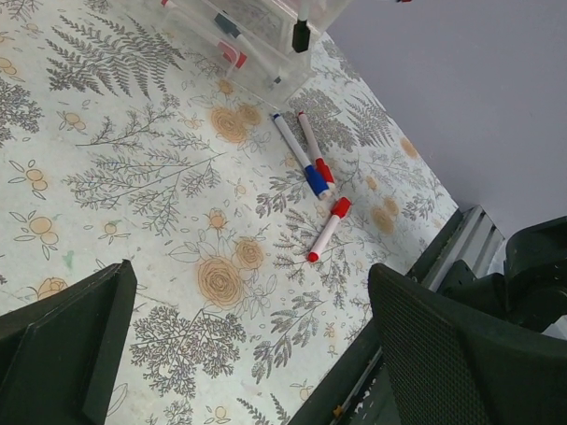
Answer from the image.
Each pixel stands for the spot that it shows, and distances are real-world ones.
The Euclidean distance from point column 190, row 84 to point column 148, row 359 measures 0.268 m.
The Euclidean distance from point column 304, row 324 to point column 464, row 179 measures 0.527 m.
The Euclidean distance from point column 563, row 116 to point column 511, row 110 measures 0.069 m.
From where the picture was taken, point column 148, row 359 is about 0.238 m away.
